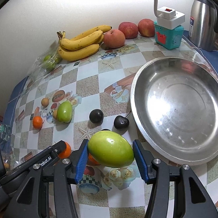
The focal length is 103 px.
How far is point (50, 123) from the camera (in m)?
0.245
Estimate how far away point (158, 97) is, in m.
0.192
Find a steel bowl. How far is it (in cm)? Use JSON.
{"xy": [178, 109], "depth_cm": 17.3}
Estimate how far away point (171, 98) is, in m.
0.184
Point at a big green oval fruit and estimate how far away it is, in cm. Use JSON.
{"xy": [111, 151], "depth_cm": 9.4}
